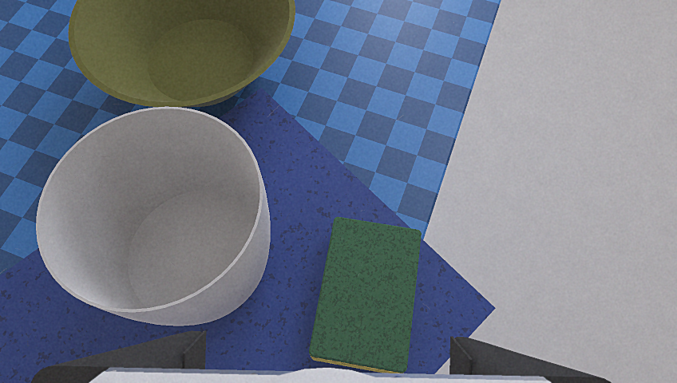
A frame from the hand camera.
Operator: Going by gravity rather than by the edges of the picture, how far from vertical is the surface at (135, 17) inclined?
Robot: 35 degrees
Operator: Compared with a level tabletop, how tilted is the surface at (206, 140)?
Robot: 86 degrees
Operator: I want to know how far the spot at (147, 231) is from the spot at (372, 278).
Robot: 18.7 cm
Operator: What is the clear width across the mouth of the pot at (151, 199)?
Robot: 13.1 cm
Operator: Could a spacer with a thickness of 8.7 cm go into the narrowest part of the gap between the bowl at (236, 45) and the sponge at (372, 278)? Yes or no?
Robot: Yes
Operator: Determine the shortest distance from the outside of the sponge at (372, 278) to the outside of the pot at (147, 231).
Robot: 4.3 cm
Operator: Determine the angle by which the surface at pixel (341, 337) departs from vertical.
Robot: 90 degrees
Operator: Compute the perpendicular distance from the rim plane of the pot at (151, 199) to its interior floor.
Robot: 10.5 cm
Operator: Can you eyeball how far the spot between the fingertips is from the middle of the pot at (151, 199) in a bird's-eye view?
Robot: 14.8 cm
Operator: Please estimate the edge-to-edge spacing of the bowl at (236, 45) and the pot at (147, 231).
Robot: 3.1 cm
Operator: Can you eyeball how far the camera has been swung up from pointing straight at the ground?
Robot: 25 degrees
